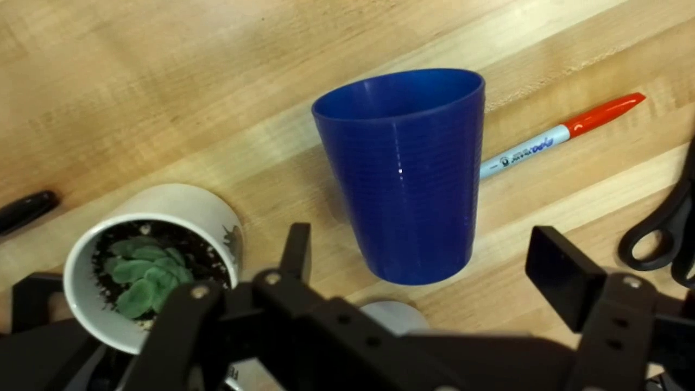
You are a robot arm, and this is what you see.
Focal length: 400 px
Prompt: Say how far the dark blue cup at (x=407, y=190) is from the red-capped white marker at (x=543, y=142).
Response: The distance is about 12.2 cm.

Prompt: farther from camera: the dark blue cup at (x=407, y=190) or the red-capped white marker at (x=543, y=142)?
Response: My answer is the red-capped white marker.

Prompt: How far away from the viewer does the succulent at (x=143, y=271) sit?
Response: The succulent at (x=143, y=271) sits about 20.5 cm away.

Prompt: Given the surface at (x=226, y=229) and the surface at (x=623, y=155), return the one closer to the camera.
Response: The surface at (x=226, y=229) sits closer.

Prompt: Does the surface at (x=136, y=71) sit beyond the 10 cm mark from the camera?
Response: yes

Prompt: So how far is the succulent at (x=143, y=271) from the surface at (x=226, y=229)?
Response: 4.6 cm

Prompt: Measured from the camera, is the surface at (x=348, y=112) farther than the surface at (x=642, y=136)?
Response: no

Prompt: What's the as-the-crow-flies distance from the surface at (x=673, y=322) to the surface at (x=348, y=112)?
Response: 15.6 cm

